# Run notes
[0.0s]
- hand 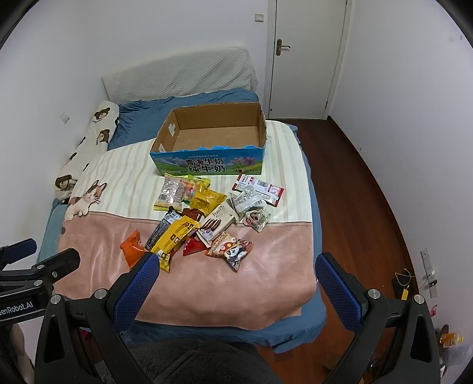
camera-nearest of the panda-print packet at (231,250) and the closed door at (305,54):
The panda-print packet.
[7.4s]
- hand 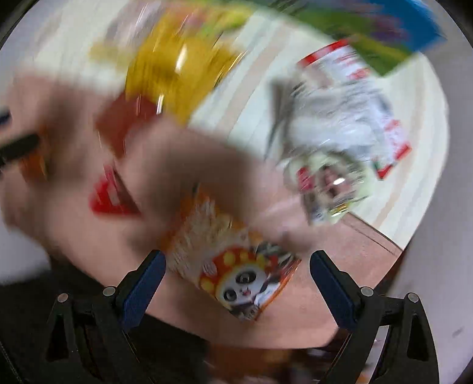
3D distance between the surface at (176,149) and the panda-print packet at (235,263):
111 mm.
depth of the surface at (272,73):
137 mm.
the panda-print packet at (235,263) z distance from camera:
154 mm.
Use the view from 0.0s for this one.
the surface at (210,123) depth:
717 mm.
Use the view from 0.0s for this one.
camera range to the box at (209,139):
683 mm.
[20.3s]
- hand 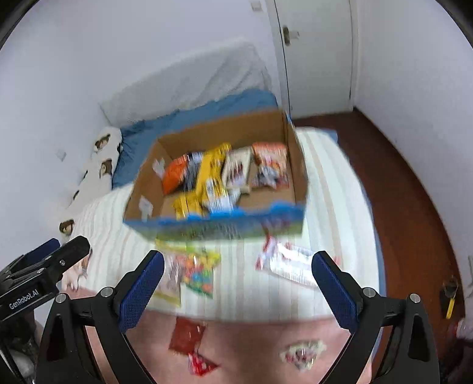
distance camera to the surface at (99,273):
380 mm.
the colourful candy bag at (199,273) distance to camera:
333 mm.
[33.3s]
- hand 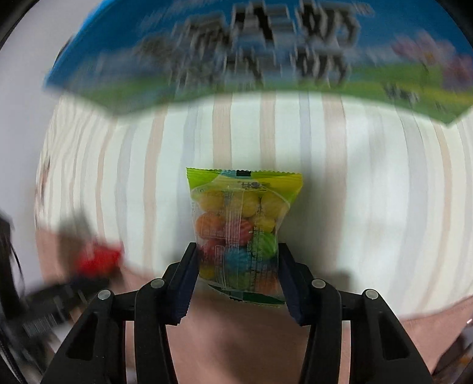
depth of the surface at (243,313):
118 mm.
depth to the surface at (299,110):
109 mm.
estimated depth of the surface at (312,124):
107 mm.
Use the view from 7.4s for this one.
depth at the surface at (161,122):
146 mm.
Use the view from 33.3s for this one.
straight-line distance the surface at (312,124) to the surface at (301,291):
96 mm.
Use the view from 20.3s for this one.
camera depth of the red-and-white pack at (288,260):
310 mm.
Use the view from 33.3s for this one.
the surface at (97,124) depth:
180 mm.
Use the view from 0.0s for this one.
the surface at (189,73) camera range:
1484 mm.
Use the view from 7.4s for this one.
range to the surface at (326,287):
82 mm.
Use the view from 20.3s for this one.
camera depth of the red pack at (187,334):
276 mm.
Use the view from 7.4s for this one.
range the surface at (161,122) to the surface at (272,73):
106 mm.
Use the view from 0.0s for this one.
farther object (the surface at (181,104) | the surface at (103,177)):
The surface at (181,104).
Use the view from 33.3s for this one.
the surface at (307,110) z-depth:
108 mm.
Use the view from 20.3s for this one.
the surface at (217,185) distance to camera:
412 mm.
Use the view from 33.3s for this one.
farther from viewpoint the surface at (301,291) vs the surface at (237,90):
The surface at (237,90).
